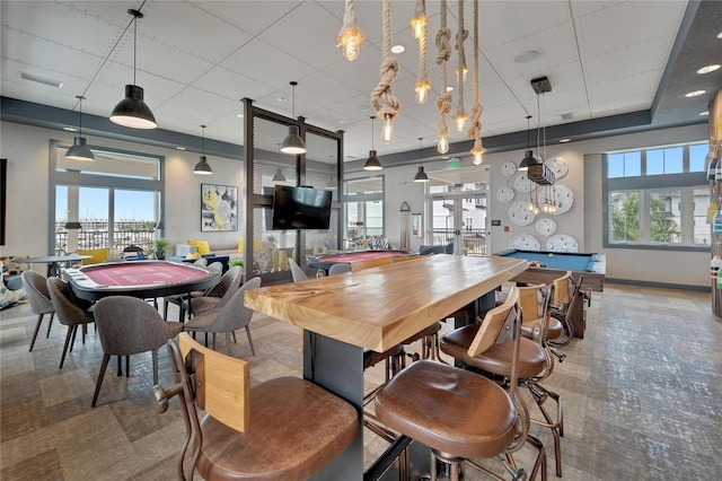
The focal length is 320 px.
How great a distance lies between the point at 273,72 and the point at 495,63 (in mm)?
3023

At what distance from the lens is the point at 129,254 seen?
688 centimetres

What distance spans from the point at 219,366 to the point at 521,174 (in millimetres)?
8455

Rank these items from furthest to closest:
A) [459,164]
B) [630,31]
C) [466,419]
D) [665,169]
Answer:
[459,164] → [665,169] → [630,31] → [466,419]

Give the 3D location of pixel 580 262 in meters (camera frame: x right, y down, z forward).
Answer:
(3.26, 0.33, 4.68)

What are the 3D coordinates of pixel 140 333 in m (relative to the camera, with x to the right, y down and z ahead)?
(-1.64, 0.69, 2.35)

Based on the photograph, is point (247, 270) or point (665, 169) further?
point (665, 169)

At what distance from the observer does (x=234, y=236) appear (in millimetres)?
9375

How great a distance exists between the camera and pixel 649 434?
2.03 metres

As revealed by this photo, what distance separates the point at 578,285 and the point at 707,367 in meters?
1.49

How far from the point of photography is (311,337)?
1.22 m

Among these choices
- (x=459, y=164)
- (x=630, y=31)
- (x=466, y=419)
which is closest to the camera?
(x=466, y=419)

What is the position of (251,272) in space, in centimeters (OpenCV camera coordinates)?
(-187, 55, 536)

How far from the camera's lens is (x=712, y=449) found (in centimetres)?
189

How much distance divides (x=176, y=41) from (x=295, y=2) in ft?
5.42

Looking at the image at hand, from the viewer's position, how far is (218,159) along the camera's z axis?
9.01 m

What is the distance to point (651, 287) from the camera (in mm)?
6590

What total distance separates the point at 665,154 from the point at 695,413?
6494 mm

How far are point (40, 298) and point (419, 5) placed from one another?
13.8ft

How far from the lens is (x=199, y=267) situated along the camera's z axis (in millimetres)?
3893

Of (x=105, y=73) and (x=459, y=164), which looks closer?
(x=105, y=73)

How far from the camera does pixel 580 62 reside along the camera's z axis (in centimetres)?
416

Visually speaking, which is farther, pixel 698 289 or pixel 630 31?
pixel 698 289
